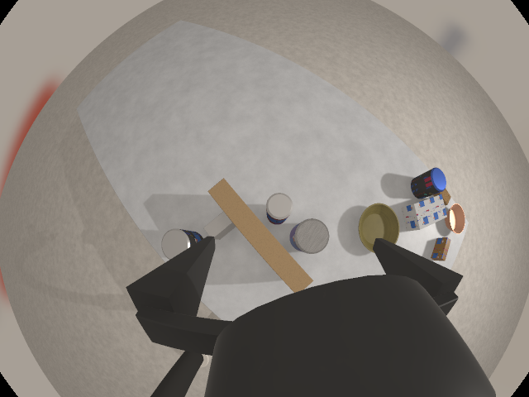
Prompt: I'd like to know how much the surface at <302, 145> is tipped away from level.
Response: Roughly 0°

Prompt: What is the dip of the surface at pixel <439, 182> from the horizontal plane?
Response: Roughly 1°

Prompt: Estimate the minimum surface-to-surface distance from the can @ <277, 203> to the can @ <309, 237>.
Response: Roughly 2.7 centimetres

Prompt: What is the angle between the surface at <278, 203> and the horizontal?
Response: Roughly 0°

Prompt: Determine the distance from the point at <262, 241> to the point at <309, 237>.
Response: Roughly 10.4 centimetres

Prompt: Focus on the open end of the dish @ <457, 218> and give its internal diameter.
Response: Roughly 10.6 centimetres

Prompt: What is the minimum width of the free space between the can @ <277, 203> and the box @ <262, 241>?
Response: Roughly 2.2 centimetres

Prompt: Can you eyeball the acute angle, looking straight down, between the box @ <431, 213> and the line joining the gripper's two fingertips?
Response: Roughly 14°

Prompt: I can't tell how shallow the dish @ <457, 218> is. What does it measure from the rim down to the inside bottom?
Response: Roughly 3.3 centimetres

